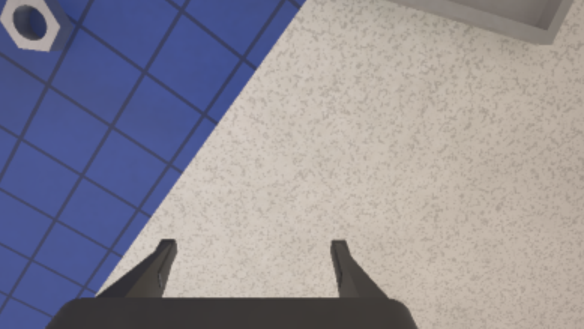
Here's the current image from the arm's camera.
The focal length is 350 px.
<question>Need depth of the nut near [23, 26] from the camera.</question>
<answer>Seen from the camera, the nut near [23, 26] lies at a depth of 18.8 centimeters.</answer>
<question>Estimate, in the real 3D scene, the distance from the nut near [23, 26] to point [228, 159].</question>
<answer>The real-world distance between the nut near [23, 26] and point [228, 159] is approximately 12.9 centimeters.</answer>
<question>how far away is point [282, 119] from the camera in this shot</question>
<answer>Point [282, 119] appears at a camera distance of 21.8 centimeters.</answer>
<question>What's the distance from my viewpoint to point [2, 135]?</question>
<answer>The estimated depth of point [2, 135] from the camera is 21.3 centimeters.</answer>
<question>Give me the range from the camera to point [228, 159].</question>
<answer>The depth of point [228, 159] is 22.5 centimeters.</answer>
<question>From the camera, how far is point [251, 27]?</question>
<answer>From the viewpoint of this photo, point [251, 27] is 19.9 centimeters away.</answer>
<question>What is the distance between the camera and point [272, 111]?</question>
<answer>In this image, the depth of point [272, 111] is roughly 21.6 centimeters.</answer>
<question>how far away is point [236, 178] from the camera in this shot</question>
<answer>Point [236, 178] is at a depth of 23.0 centimeters.</answer>
